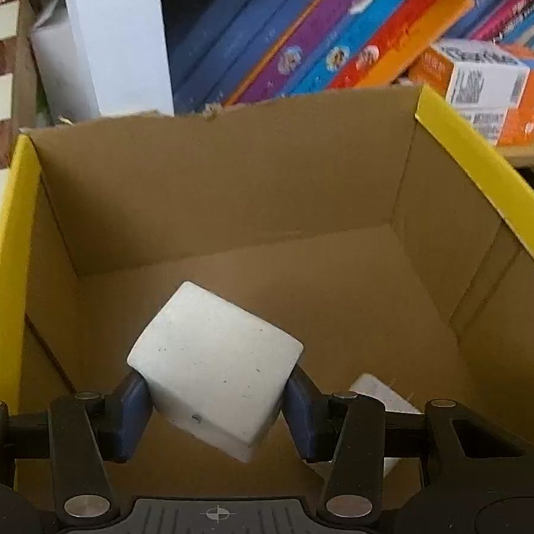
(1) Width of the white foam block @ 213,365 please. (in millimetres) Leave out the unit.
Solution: 50
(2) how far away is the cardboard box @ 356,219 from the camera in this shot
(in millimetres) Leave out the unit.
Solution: 311
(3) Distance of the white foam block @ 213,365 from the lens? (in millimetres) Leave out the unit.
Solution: 137
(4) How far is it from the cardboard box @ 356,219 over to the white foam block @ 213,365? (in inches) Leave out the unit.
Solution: 8.3
